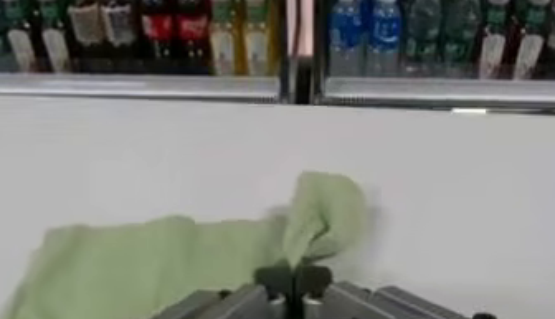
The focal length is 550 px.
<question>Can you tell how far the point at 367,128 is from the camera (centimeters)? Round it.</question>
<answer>29</answer>
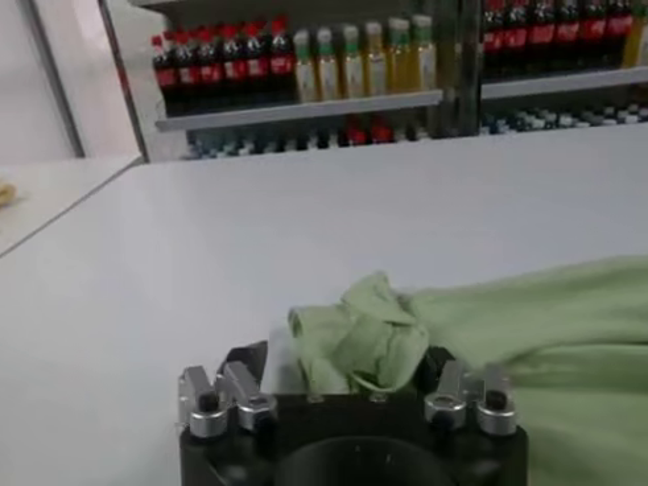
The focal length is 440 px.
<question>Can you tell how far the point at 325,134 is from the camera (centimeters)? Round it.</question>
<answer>160</answer>
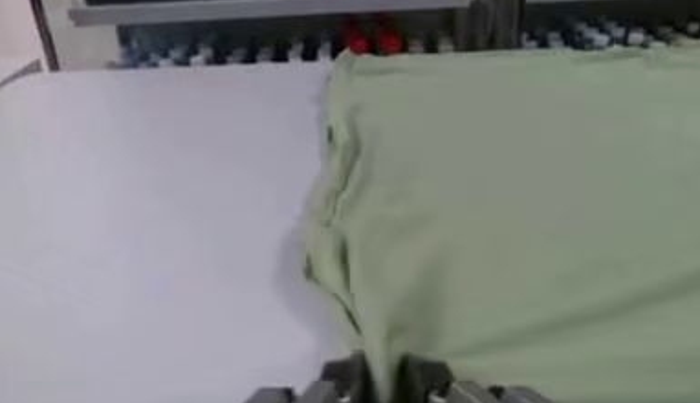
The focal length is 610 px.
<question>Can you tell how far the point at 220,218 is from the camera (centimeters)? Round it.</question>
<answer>34</answer>
